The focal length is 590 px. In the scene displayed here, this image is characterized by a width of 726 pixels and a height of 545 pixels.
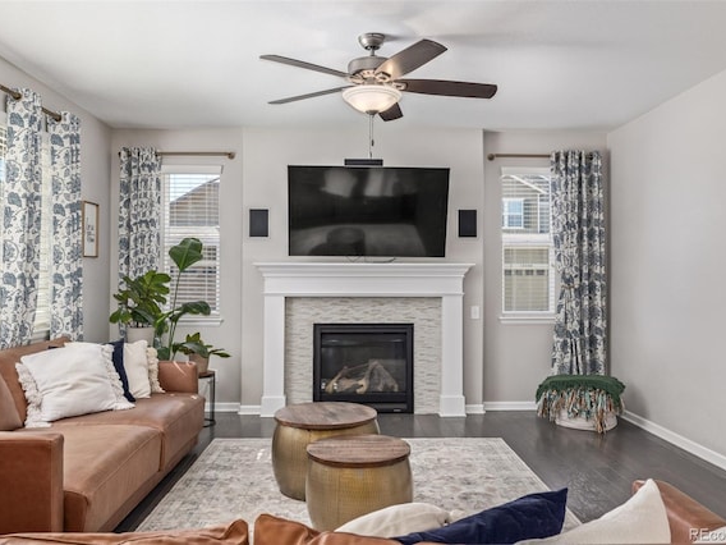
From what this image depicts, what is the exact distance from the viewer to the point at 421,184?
562 cm

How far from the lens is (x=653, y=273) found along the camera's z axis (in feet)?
16.8

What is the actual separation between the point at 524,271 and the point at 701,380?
205 cm

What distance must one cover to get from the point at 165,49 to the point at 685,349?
4.39 m

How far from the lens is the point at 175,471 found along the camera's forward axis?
394 cm

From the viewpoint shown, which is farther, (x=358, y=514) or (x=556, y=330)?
(x=556, y=330)

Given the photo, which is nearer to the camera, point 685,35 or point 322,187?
point 685,35

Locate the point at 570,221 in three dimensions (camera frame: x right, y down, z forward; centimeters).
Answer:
(204, -50, 579)

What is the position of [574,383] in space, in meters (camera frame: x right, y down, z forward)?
(1.86, 0.97, 5.18)

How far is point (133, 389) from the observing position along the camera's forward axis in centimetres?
408

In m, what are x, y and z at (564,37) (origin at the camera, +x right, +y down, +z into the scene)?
(1.22, -1.42, 3.59)

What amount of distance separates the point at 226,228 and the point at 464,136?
2538 millimetres

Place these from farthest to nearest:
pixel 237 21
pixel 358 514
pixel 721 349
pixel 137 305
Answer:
pixel 137 305, pixel 721 349, pixel 237 21, pixel 358 514

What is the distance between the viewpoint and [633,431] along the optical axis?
507 centimetres

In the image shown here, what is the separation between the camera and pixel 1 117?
3935mm

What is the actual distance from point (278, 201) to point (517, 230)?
2459mm

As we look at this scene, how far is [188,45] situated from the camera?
374 centimetres

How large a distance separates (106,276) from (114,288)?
147 millimetres

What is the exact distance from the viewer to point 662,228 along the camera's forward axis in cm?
496

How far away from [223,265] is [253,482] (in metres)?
2.70

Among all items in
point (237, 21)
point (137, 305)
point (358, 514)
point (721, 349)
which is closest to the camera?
point (358, 514)

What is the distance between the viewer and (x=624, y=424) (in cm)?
535

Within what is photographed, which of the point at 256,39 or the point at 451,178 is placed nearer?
the point at 256,39
